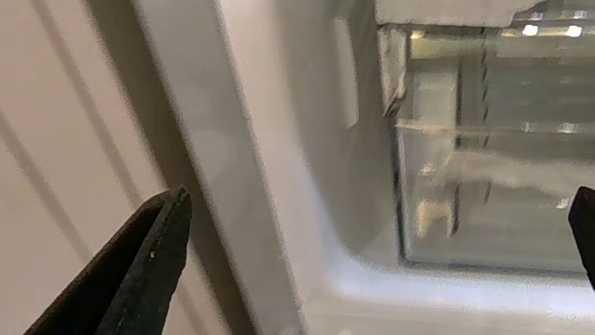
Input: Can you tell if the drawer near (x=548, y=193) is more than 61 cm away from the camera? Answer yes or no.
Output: No
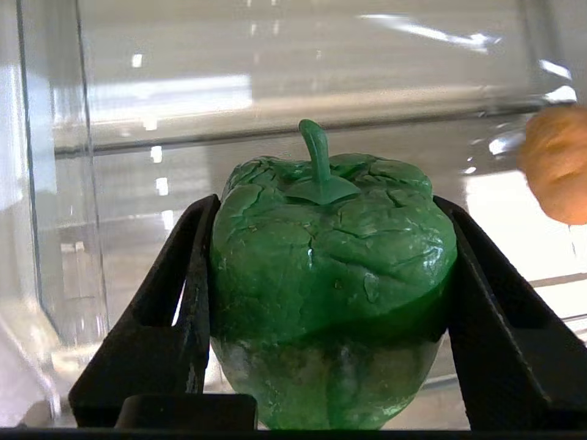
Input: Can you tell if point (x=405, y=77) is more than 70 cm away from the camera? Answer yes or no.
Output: No
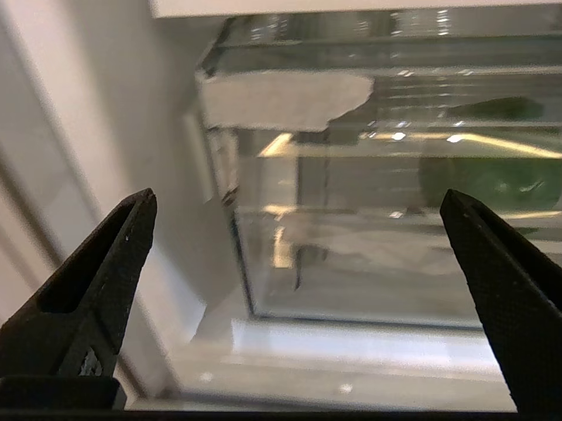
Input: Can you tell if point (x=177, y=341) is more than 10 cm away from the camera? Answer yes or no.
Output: Yes
